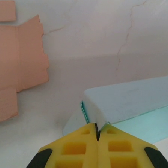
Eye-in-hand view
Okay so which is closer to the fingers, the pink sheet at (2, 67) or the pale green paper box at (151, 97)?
The pale green paper box
